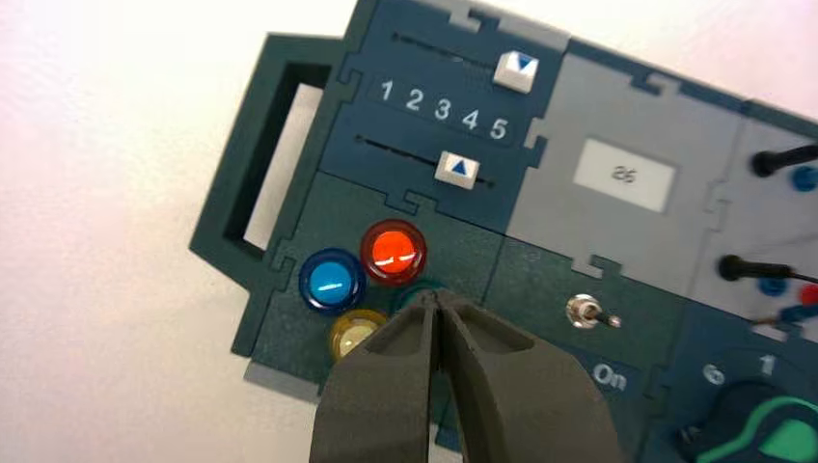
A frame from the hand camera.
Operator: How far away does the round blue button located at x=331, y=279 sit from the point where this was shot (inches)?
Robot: 7.8 in
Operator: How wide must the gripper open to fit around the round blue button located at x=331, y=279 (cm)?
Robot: 1.9 cm
